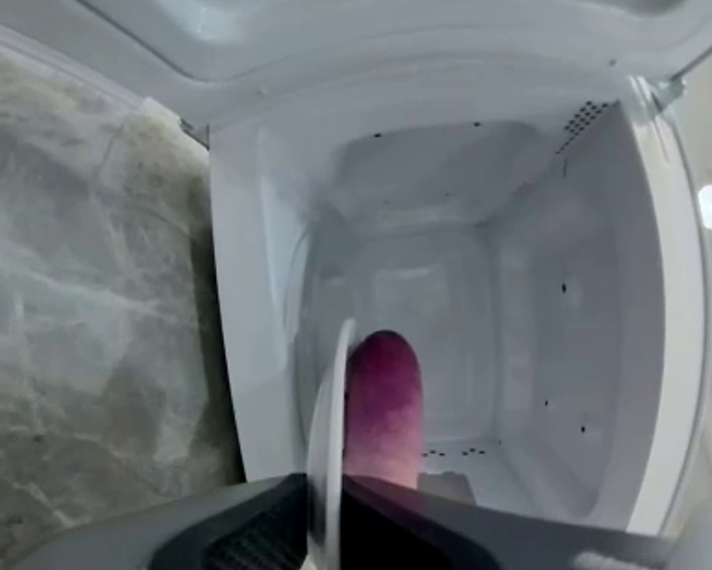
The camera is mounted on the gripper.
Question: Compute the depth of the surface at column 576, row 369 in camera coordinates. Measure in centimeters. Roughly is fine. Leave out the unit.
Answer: 19

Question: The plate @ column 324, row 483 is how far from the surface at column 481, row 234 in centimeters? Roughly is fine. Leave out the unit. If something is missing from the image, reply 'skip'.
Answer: 34

